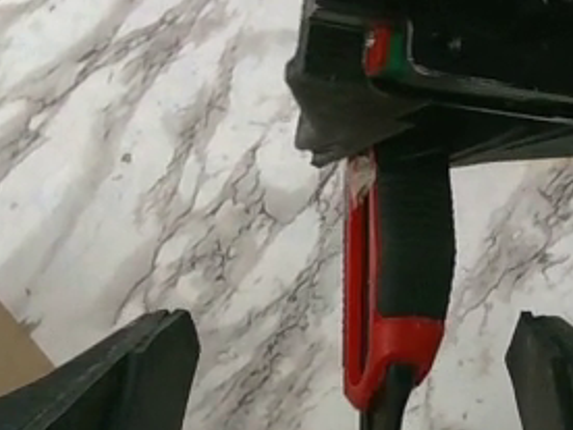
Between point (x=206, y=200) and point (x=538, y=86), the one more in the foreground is point (x=538, y=86).
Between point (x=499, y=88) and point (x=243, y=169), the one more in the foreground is point (x=499, y=88).
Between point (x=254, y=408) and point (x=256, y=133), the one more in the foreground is point (x=254, y=408).
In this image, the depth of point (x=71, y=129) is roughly fifty-two centimetres.
